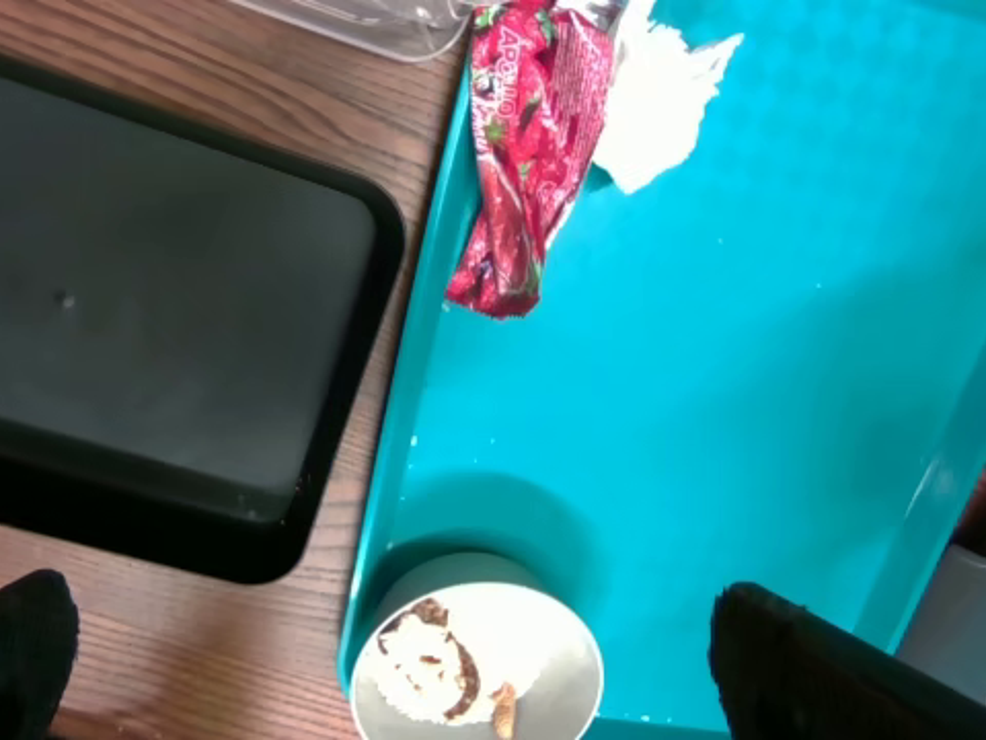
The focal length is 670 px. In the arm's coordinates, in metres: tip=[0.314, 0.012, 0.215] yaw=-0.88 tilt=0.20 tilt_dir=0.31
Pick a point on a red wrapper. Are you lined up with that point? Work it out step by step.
Red wrapper: at (543, 52)
Spot straight below the gripper: (358, 320)
Error right in the image ≈ 0.071 m
Error up in the image ≈ 0.110 m
Image right, in the arm's axes = (cos(yaw), sin(yaw)) = (cos(-0.88), sin(-0.88)) = (0.637, -0.771)
Image up, in the arm's axes = (-sin(yaw), cos(yaw)) = (0.771, 0.637)
Move = error right · image right + error up · image up = 0.071 · (0.637, -0.771) + 0.110 · (0.771, 0.637) = (0.130, 0.015) m
New position = tip + move = (0.314, 0.012) + (0.130, 0.015) = (0.444, 0.027) m
Length of the move = √(0.130² + 0.015²) = 0.131 m
Lined up (within 0.02 m)? 0.131 ≥ 0.02, so no
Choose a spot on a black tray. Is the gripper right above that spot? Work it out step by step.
Black tray: at (62, 284)
Spot straight below the gripper: (358, 320)
Error right in the image ≈ -0.131 m
Error up in the image ≈ 0.016 m
Image right, in the arm's axes = (cos(yaw), sin(yaw)) = (cos(-0.88), sin(-0.88)) = (0.637, -0.771)
Image up, in the arm's axes = (-sin(yaw), cos(yaw)) = (0.771, 0.637)
Move = error right · image right + error up · image up = -0.131 · (0.637, -0.771) + 0.016 · (0.771, 0.637) = (-0.071, 0.111) m
New position = tip + move = (0.314, 0.012) + (-0.071, 0.111) = (0.243, 0.123) m
Length of the move = √((-0.071)² + 0.111²) = 0.132 m
Lined up (within 0.02 m)? 0.132 ≥ 0.02, so no
